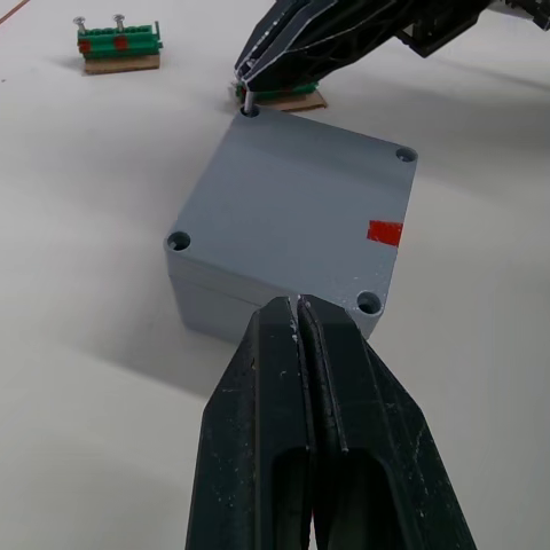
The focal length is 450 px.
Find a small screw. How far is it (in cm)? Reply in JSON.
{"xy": [250, 105], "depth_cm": 16.6}
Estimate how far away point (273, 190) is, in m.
0.152
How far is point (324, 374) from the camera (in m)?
0.067
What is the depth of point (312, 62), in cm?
15.5
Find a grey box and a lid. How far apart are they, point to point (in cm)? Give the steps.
Grey box: at (228, 308), depth ≈ 15.2 cm
Lid: at (297, 190), depth ≈ 15.2 cm
Difference in the image plane ≈ 4.6 cm
Depth difference = 15.2 - 15.2 = 0.0 cm
Total distance = √(difference in the image plane² + depth difference²) = √(4.6² + 0.0²) = 4.6 cm
